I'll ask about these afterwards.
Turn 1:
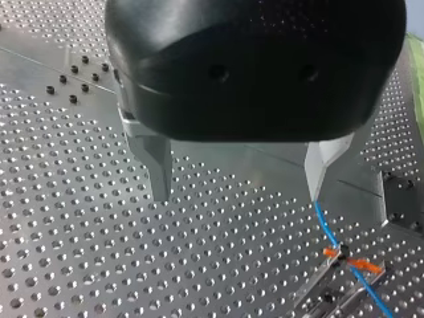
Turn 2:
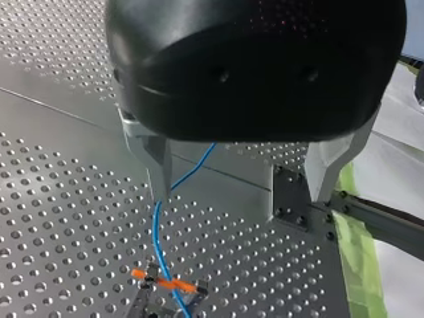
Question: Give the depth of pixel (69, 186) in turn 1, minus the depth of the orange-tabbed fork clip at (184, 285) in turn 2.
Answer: 20.8 centimeters.

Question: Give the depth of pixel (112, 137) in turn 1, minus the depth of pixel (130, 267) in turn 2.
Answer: 10.5 centimeters.

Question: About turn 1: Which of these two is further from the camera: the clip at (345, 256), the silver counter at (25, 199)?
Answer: The silver counter.

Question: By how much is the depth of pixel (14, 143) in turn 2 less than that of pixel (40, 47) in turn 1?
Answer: 13.9 centimeters.

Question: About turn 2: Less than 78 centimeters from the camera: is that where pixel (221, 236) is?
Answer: Yes.

